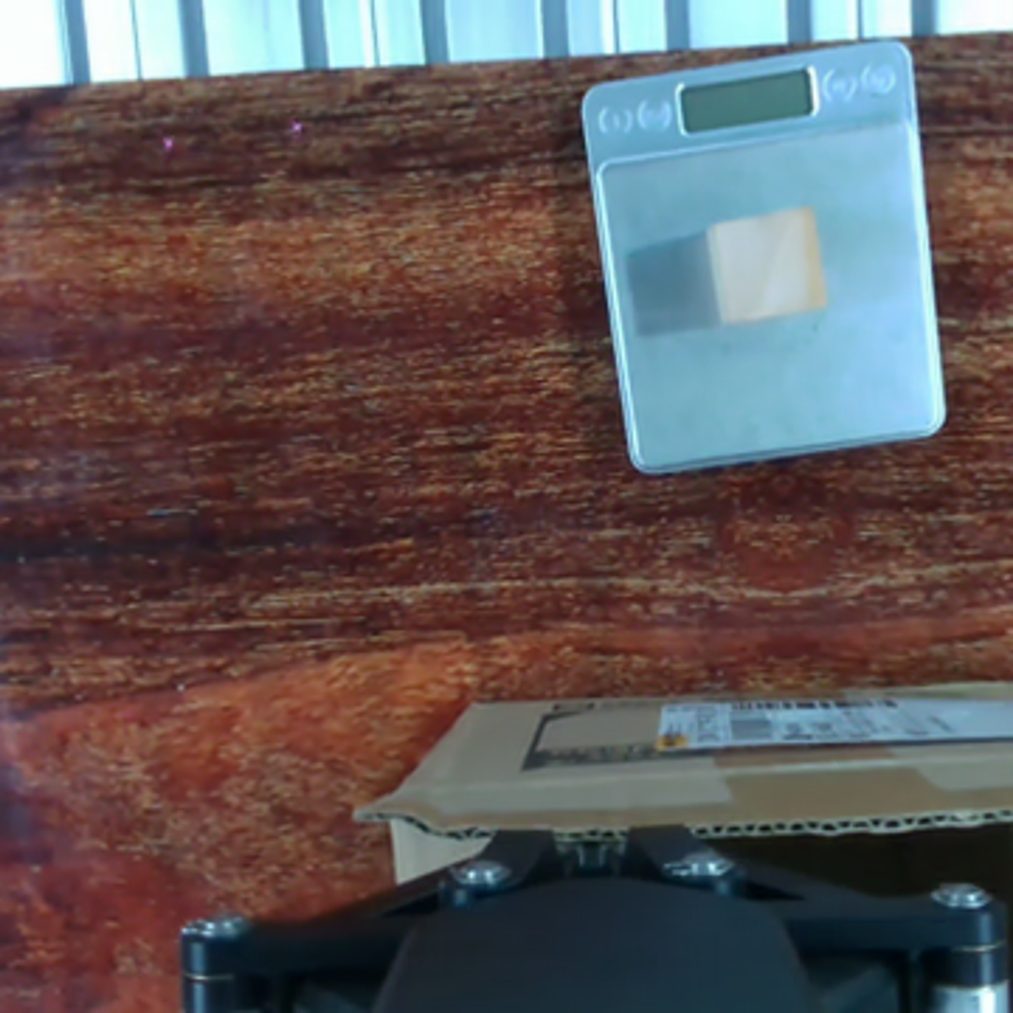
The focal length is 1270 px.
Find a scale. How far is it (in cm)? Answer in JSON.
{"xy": [755, 156], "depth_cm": 41.1}
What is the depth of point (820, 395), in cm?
42.1
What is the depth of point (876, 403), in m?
0.42
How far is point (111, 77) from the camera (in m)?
0.43
